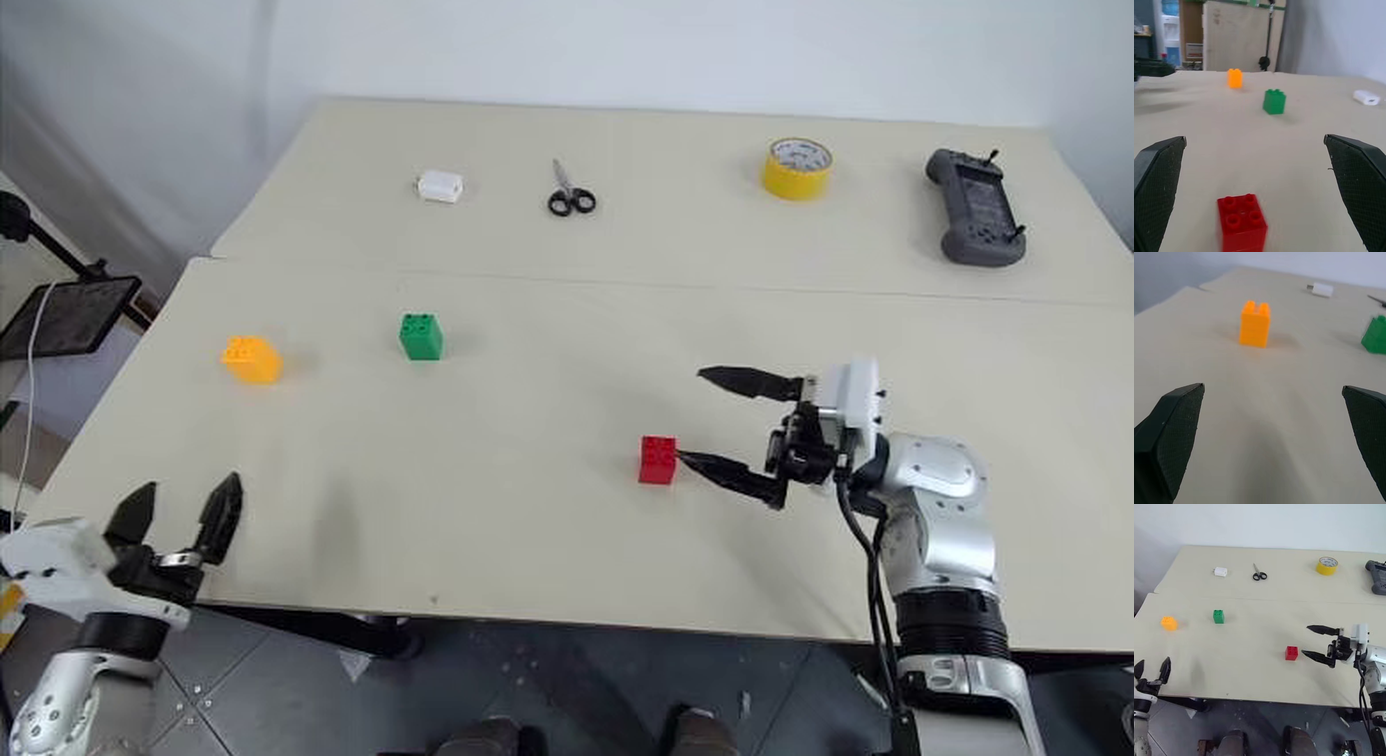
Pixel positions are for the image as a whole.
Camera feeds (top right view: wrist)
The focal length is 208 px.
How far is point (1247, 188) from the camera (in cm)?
22.1
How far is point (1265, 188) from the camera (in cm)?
22.2
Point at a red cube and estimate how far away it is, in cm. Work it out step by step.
Location: (1242, 223)
Edges: (1221, 226), (1265, 221)
Span in the image = sqrt((1265 - 1221)**2 + (226 - 221)**2) = 44 px
True span ~ 3.0 cm
Distance = focal length * true span / span in the image = 208 * 3.0 / 44 = 14.2 cm
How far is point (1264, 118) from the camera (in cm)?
38.4
